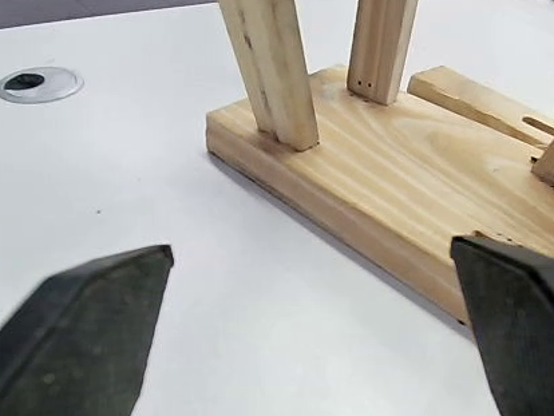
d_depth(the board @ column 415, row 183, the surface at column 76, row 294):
0.161 metres
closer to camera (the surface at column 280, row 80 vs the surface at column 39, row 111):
the surface at column 280, row 80
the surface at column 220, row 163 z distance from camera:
0.277 metres
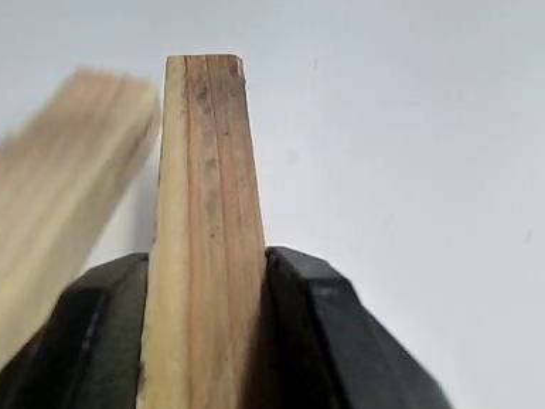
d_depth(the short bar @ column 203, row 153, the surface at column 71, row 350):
0.061 metres
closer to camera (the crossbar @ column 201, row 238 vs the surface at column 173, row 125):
the crossbar @ column 201, row 238
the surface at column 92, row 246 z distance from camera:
0.137 metres
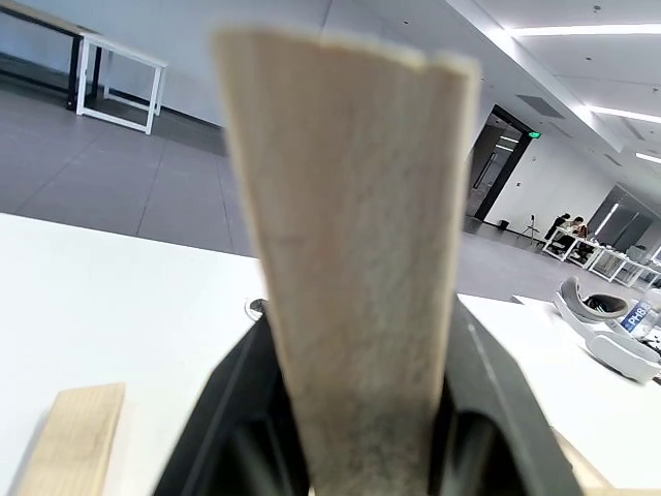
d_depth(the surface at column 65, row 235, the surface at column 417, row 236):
0.315 metres
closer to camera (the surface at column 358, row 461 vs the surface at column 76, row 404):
the surface at column 358, row 461
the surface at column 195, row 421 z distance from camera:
0.054 metres
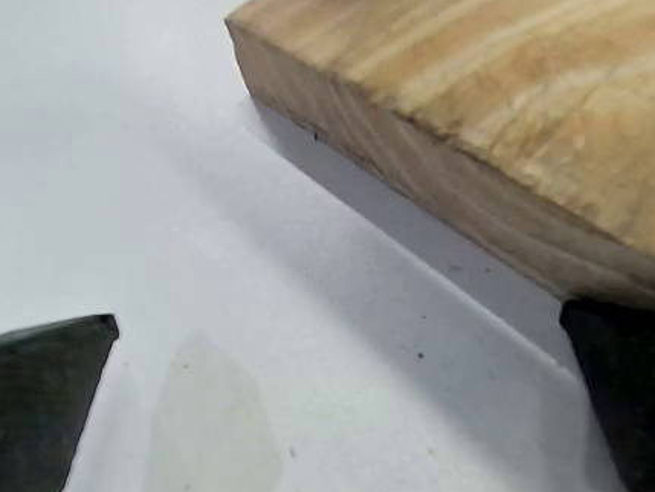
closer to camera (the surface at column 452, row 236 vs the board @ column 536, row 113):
the board @ column 536, row 113
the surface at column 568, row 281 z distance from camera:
0.093 metres
